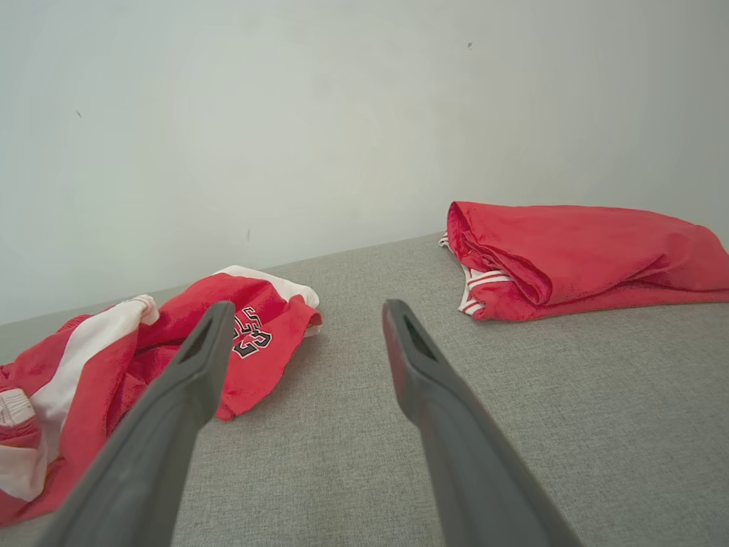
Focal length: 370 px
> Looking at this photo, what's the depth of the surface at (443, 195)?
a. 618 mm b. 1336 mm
a
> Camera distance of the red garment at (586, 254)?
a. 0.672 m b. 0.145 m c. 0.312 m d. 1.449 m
c
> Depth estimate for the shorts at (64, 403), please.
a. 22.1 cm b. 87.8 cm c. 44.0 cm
a
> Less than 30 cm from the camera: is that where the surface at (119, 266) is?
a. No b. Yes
a
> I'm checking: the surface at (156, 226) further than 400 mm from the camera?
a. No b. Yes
b
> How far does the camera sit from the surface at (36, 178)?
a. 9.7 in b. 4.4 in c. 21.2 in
c
